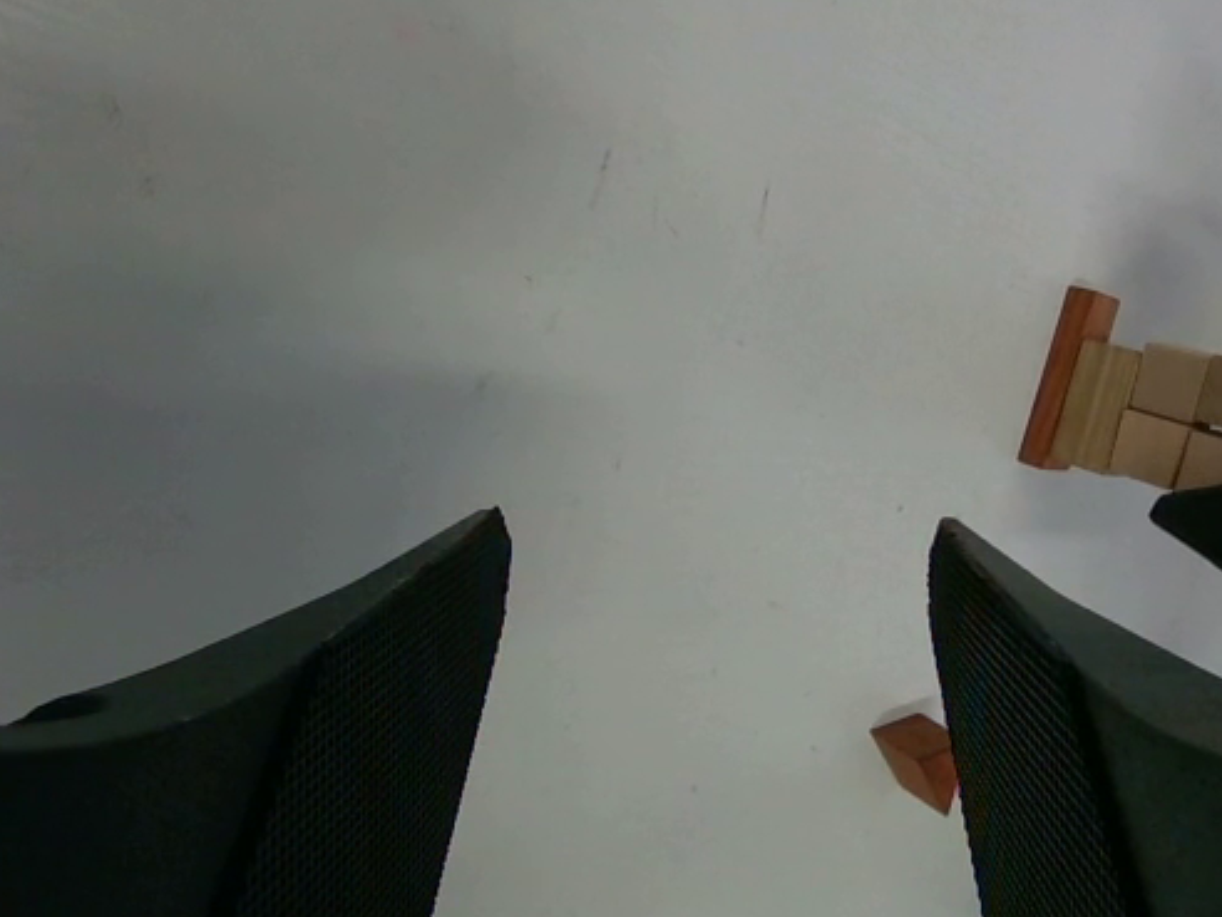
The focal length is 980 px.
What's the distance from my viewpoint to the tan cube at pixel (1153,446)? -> ~43.4 centimetres
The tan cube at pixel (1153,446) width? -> ~2.8 centimetres
